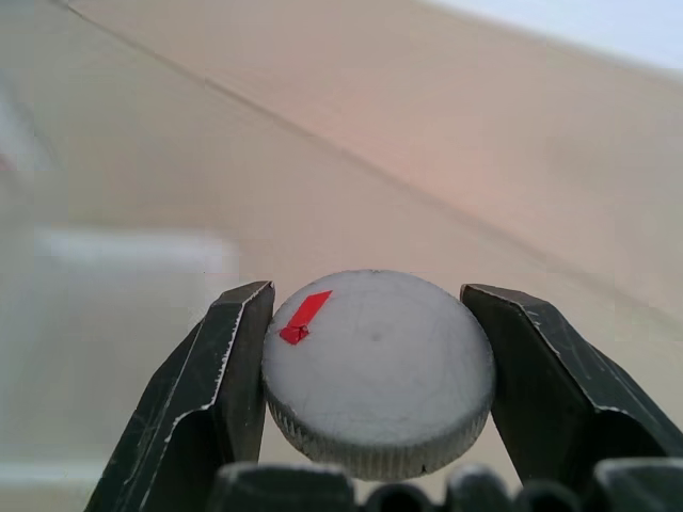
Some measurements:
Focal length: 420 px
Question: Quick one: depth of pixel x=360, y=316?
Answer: 8.8 cm

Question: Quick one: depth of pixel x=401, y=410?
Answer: 7.1 cm

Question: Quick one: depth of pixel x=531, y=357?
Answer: 7.0 cm

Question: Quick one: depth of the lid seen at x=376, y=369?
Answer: 7.7 cm

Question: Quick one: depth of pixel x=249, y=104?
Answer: 39.6 cm

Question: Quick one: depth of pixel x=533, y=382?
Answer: 7.0 cm

